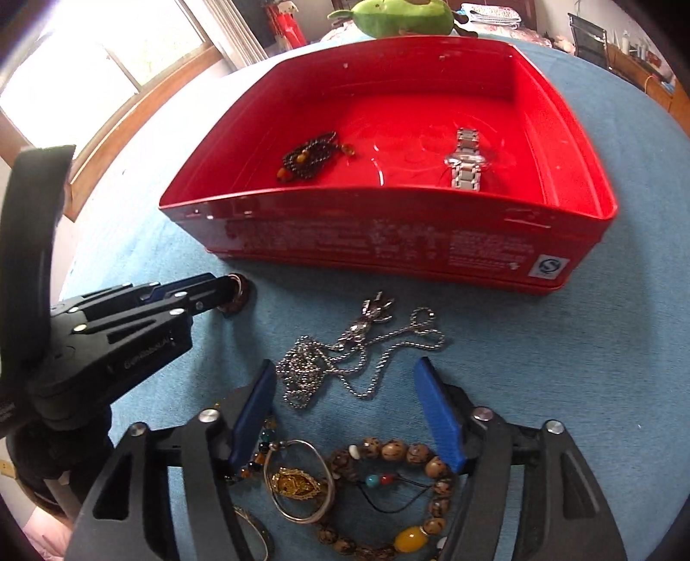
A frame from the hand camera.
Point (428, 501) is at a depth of 9.7 centimetres.
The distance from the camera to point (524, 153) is 15.2 centimetres.
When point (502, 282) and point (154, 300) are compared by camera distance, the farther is point (154, 300).
